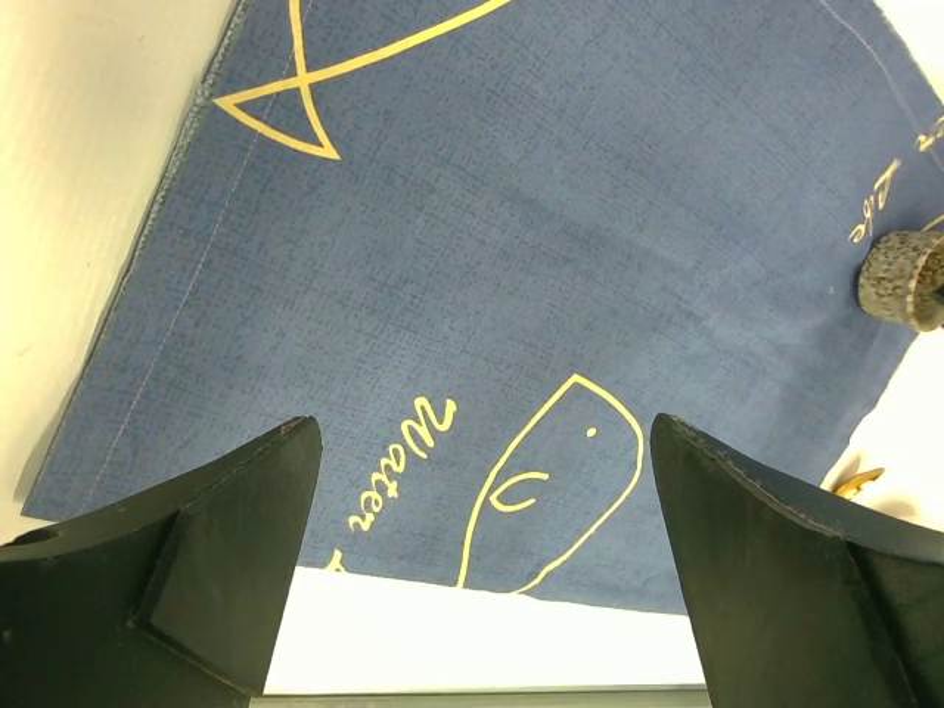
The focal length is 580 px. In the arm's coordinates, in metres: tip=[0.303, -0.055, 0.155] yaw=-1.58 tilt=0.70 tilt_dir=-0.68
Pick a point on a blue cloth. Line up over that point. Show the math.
Blue cloth: at (533, 227)
Where the gripper would land: (350, 309)
Gap right in the picture ~ 0.095 m
Gap up in the picture ~ 0.031 m
Picture right, in the arm's axes = (cos(yaw), sin(yaw)) = (cos(-1.58), sin(-1.58)) = (-0.009, -1.000)
Picture up, in the arm's axes = (-sin(yaw), cos(yaw)) = (1.000, -0.009)
Move = gap right * picture right + gap up * picture up = 0.095 * (-0.009, -1.000) + 0.031 * (1.000, -0.009) = (0.030, -0.095) m
Goal = tip + move = (0.303, -0.055) + (0.030, -0.095) = (0.333, -0.150) m
Length of the move = sqrt(0.030**2 + (-0.095)**2) = 0.100 m
Lined up already (within 0.02 m)? 0.100 >= 0.02, so no
